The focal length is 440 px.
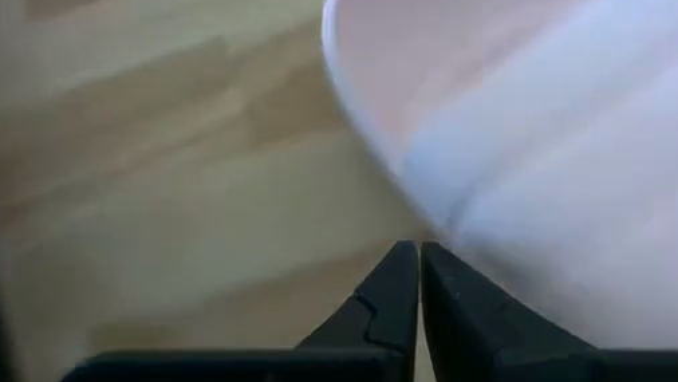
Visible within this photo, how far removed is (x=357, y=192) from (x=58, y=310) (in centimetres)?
12.5

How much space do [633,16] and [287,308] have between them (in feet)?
0.478

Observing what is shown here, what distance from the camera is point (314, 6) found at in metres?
0.156

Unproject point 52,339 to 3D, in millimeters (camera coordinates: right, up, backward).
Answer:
(-111, -58, -179)

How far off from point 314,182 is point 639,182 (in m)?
0.104

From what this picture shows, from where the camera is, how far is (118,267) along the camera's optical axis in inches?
6.84

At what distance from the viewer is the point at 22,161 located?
6.83 inches

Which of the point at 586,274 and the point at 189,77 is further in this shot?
the point at 189,77

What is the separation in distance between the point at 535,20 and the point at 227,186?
12.1 cm

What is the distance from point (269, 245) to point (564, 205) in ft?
0.346

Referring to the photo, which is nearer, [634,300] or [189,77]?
[634,300]

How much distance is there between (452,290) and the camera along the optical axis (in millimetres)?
75

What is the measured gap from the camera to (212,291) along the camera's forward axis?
0.171 m

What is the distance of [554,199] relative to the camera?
0.333 feet

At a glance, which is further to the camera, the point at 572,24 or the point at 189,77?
the point at 189,77

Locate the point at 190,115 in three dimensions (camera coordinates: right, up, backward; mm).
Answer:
(-54, 28, -165)

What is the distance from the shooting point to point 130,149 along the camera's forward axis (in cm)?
16.9

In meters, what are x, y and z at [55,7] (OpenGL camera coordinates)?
(-0.103, 0.067, -0.166)

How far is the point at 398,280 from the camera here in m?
0.080

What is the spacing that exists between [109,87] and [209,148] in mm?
43

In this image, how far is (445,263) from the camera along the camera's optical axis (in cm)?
8.9
